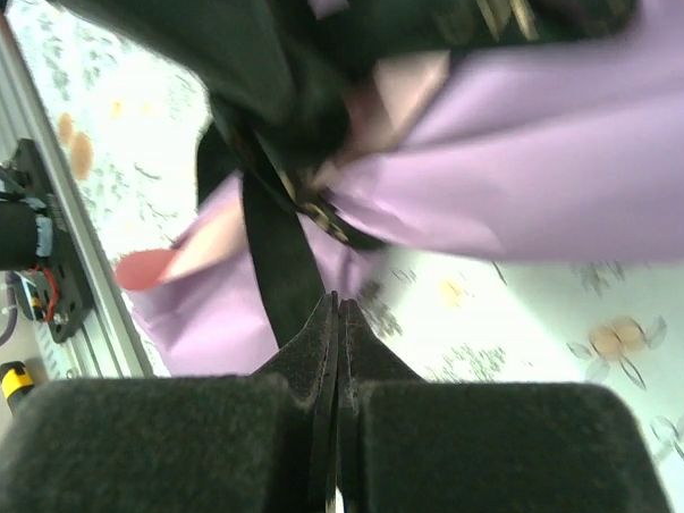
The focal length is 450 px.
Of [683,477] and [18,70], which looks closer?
[683,477]

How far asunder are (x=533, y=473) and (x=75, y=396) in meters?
0.034

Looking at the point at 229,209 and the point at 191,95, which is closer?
the point at 229,209

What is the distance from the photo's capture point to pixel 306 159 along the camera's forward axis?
0.517 ft

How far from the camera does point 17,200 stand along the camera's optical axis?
404mm

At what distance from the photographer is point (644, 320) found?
146 millimetres

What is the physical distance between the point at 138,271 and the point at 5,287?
1.246 feet

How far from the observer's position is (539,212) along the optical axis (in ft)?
0.409

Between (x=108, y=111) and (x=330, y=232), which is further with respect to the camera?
(x=108, y=111)

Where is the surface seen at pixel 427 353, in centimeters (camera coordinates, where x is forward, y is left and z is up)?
(19.4, -3.7, -4.2)

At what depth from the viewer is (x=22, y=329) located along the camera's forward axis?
1.503ft

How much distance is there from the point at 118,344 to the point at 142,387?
35.7cm

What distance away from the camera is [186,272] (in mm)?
192

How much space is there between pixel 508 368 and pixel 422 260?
0.055 m

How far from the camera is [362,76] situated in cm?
15.4

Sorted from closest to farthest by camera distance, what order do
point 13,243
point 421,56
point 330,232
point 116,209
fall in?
point 421,56 → point 330,232 → point 116,209 → point 13,243

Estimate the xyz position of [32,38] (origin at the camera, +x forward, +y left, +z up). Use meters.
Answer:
(0.433, 0.304, 0.214)

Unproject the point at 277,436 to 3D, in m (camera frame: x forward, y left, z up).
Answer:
(0.036, 0.005, -0.014)

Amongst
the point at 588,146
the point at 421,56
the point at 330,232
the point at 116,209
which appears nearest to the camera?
the point at 588,146

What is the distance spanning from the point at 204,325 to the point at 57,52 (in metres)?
0.351

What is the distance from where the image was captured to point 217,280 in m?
0.203

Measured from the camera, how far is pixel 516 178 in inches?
4.92

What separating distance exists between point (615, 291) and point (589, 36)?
8.3 centimetres
